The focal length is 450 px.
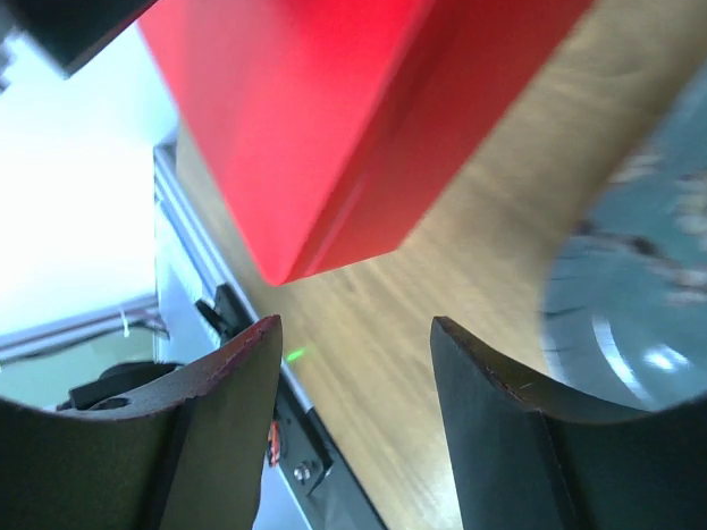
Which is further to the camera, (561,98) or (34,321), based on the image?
(34,321)

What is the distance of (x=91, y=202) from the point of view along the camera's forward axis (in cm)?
54.3

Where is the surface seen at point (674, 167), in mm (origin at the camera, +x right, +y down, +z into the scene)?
(82, -25, 110)

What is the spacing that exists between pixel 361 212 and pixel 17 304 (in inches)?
24.78

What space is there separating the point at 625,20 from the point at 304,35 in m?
0.09

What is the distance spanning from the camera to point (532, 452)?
63 millimetres

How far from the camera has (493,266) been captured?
6.91 inches

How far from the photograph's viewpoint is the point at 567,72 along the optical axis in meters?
0.13

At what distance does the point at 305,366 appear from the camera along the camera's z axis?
1.117 feet

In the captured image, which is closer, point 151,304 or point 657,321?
point 657,321

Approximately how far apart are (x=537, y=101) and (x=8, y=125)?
0.50m

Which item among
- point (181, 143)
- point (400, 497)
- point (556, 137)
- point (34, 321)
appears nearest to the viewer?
point (556, 137)

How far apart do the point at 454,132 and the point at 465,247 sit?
5.3 cm

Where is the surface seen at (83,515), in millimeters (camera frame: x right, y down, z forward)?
(-26, 24, 43)

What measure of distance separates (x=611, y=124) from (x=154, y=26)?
0.22 metres

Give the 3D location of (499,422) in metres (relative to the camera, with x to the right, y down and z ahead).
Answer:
(0.026, 0.027, 0.077)

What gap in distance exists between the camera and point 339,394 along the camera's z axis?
1.010 ft

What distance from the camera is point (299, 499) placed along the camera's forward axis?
40.6 cm

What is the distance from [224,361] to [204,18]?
0.493ft

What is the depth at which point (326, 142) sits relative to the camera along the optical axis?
13.7 centimetres

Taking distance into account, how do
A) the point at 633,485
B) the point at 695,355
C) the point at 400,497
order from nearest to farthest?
1. the point at 633,485
2. the point at 695,355
3. the point at 400,497

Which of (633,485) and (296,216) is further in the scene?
(296,216)

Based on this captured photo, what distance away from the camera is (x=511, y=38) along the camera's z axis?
122 mm
